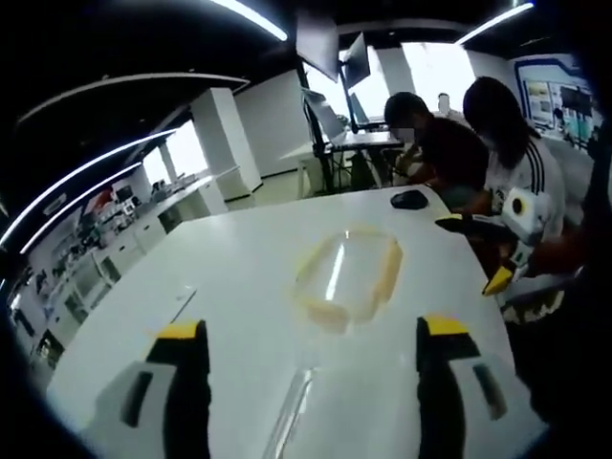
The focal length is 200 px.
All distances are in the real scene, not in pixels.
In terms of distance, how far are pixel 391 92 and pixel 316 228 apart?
4.662 metres

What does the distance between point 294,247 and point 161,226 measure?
2243 millimetres

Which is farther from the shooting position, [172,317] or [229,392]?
[172,317]

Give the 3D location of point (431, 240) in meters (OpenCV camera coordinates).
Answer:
(0.238, 0.021, 0.340)

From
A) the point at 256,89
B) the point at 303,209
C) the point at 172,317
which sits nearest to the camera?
the point at 172,317

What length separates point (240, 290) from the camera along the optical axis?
371mm

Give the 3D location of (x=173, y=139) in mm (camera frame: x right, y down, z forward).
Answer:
(-3952, -2630, 4459)

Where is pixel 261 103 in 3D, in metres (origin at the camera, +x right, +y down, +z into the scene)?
(-1.166, -3.074, 4.147)

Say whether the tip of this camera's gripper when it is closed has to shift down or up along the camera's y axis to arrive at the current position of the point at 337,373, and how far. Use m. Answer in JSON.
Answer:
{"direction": "down", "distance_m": 0.117}

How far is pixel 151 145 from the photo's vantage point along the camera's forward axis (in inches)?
175.67

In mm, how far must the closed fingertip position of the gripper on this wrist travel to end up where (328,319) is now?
163

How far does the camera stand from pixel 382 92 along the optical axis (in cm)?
353.0

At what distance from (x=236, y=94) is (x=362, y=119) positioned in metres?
4.527

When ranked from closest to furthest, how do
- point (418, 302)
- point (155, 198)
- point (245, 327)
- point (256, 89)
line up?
point (418, 302) < point (245, 327) < point (155, 198) < point (256, 89)

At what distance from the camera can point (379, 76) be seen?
3.347m

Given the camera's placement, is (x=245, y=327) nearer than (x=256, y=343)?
No

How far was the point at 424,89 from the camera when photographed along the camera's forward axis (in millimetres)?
3154

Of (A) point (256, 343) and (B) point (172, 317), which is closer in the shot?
(A) point (256, 343)

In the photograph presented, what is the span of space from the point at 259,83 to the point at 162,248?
4.853 m

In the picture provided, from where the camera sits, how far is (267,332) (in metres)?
0.269

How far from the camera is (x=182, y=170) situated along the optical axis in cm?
494.5

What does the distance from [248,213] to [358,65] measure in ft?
4.134

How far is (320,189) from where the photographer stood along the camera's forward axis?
2825mm

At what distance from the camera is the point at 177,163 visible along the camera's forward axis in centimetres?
486.2

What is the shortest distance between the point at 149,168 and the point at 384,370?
7251mm

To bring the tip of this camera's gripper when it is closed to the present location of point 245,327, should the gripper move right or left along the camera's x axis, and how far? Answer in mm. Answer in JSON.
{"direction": "left", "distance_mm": 100}

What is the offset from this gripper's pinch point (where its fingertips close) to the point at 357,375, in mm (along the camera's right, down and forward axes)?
(57, 116, 56)
